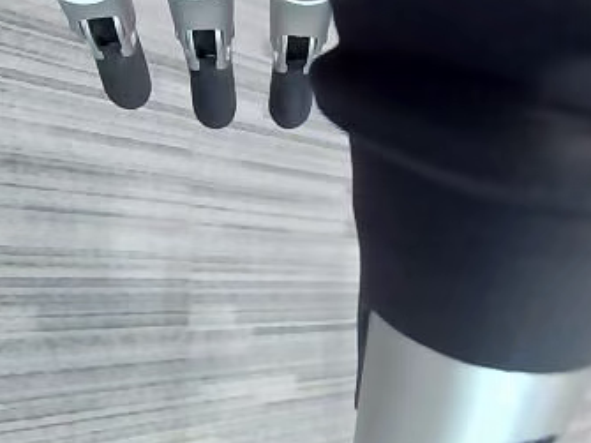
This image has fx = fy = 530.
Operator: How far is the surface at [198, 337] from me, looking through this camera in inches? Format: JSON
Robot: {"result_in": 27.3}
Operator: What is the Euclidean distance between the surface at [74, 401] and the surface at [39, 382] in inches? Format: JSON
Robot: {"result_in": 1.8}
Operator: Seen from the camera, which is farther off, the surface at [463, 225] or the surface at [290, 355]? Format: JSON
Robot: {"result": "surface at [290, 355]"}
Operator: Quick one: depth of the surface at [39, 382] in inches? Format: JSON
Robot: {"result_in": 22.8}
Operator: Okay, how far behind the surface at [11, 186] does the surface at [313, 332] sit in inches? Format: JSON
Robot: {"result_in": 9.9}
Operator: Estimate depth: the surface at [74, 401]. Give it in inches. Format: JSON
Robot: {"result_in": 23.7}
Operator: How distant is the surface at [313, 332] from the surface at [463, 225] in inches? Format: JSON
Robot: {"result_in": 30.3}
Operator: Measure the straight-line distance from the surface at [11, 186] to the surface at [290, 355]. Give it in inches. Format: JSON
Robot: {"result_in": 17.0}
